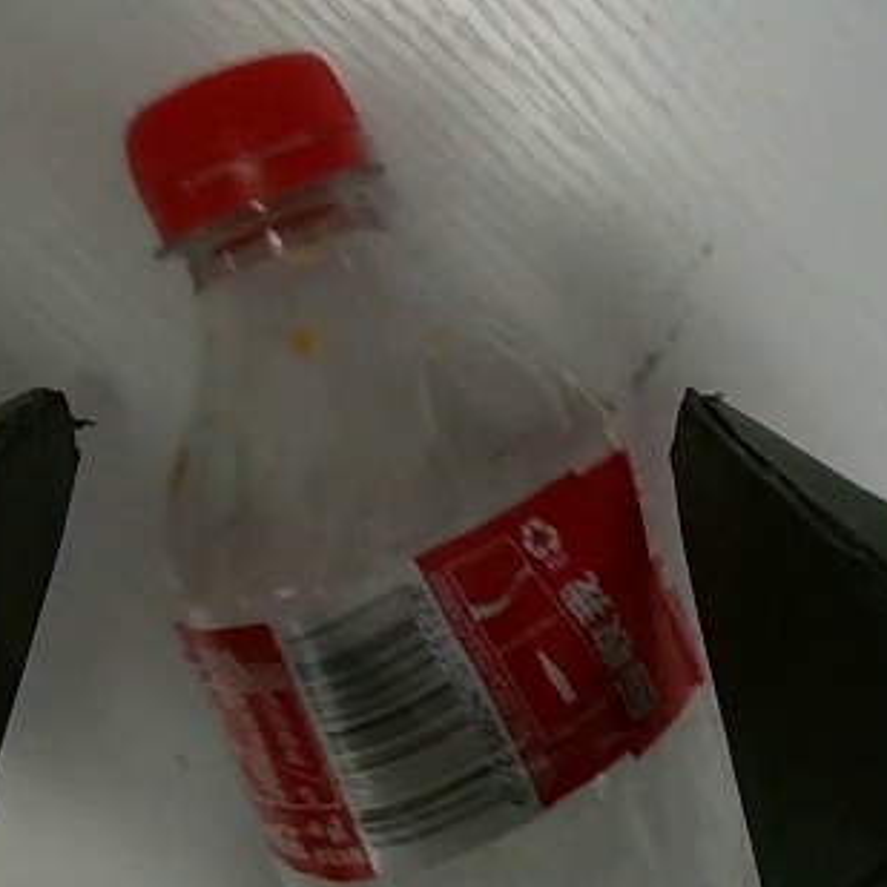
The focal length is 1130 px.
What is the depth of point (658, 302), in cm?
17.3
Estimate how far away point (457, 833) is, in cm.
11.9
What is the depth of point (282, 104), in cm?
13.7
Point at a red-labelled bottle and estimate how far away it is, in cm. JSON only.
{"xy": [434, 630], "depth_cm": 12.3}
